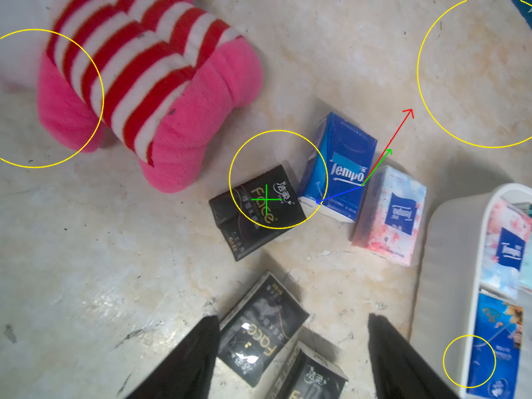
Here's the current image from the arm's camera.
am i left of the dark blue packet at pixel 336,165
yes
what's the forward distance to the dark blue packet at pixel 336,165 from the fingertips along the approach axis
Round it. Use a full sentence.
Only counting the approach direction, the dark blue packet at pixel 336,165 is forward of the fingertip plane by 11 cm.
